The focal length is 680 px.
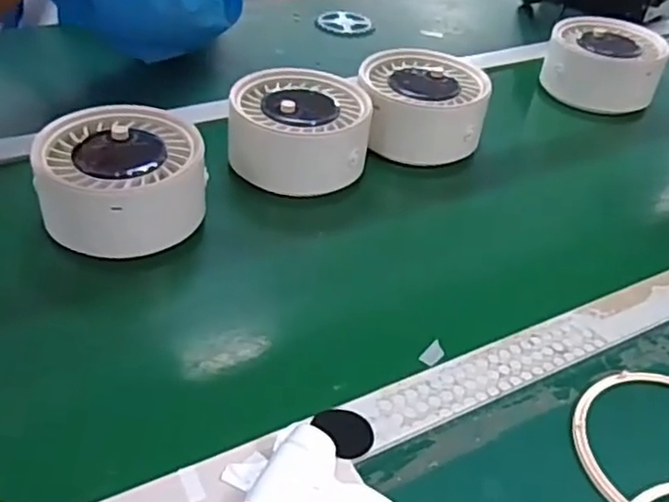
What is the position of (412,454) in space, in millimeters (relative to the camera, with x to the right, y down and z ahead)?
(49, 130, 439)

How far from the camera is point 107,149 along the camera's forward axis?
573 millimetres

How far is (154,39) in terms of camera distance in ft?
2.626

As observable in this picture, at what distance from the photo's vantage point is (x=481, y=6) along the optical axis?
46.00 inches

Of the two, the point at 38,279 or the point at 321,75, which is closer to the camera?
the point at 38,279

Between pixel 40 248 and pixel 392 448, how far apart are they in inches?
13.31

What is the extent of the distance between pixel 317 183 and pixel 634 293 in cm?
29.9

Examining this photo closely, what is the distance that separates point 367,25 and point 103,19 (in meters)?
0.439

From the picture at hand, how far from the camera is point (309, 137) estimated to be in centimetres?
63.6

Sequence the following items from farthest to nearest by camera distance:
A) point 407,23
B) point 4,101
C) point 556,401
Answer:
point 407,23 → point 4,101 → point 556,401

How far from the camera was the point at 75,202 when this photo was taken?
0.526m

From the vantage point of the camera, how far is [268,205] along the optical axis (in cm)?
68.3

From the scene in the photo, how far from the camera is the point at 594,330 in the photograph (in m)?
0.546

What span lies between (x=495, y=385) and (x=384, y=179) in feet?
0.973

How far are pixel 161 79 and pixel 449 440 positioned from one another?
0.631 m

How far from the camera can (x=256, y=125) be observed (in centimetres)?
62.5

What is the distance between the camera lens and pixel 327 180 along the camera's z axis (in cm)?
67.0

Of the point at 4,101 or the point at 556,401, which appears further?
the point at 4,101

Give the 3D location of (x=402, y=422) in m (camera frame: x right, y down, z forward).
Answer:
(0.045, 0.114, 0.455)

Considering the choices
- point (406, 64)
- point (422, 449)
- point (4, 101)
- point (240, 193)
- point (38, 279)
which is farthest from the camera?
point (4, 101)

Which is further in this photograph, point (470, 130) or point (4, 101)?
point (4, 101)

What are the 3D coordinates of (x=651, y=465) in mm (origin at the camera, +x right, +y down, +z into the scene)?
(202, 137, 447)

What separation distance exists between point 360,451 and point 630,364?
0.228 meters
